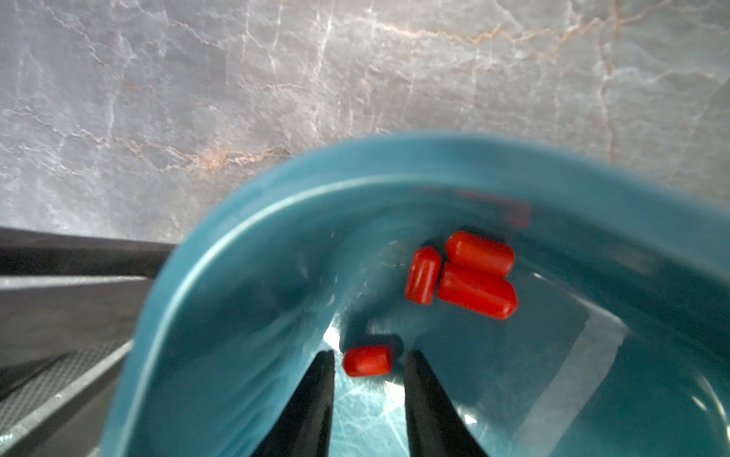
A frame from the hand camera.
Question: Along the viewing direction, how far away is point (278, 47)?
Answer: I'd say 102 mm.

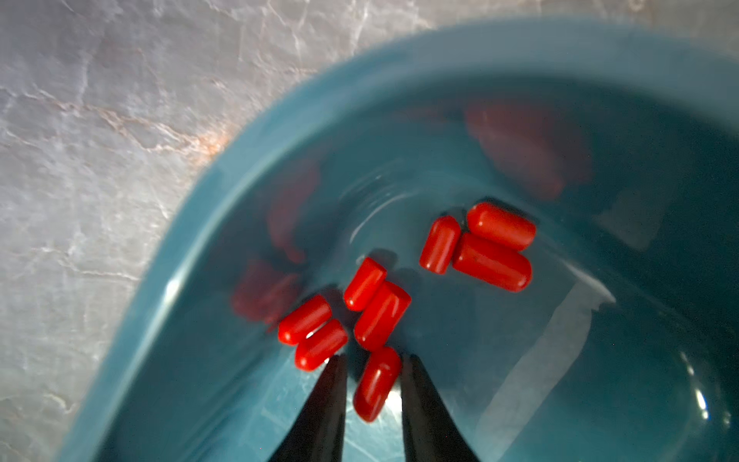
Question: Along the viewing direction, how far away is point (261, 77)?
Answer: I'd say 95 mm.

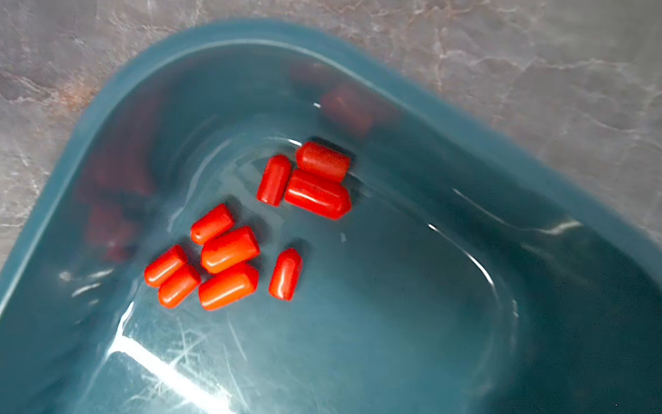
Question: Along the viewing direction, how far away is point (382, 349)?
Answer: I'd say 156 mm.

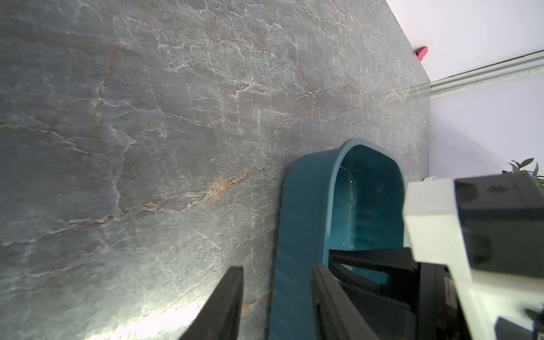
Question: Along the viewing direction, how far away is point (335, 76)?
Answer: I'd say 252 mm.

